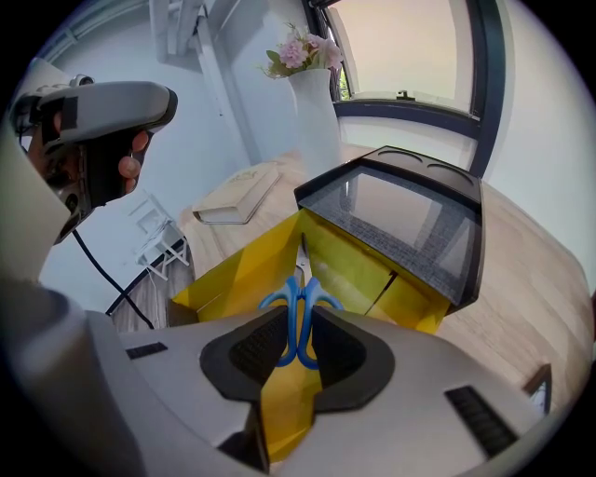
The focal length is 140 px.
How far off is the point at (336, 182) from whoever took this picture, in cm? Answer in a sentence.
Along the camera's viewing axis, the point at (336, 182) is 19.9 cm out.
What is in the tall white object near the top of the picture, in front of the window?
Pink and white flowers
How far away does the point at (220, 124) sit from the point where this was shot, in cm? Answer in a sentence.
From the viewpoint of this photo, the point at (220, 124) is 105.6 cm away.
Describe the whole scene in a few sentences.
A gripper's two dark jaws are at a pair of blue-handled scissors above an open yellow box on a light wooden table. A closed book, a white vase of flowers and a dark-framed window are beyond the box. At the left, a hand holds another grey and black device, and a white chair stands in the background.
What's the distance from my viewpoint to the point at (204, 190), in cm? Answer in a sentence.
The camera is separated from the point at (204, 190) by 132.1 cm.
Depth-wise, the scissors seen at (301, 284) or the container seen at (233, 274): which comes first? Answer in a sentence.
Weighing the scissors seen at (301, 284) against the container seen at (233, 274) for camera distance, the nearer is the scissors.
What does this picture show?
It shows a gripper with blue-handled scissors between its jaws over an open yellow box on a wooden table.
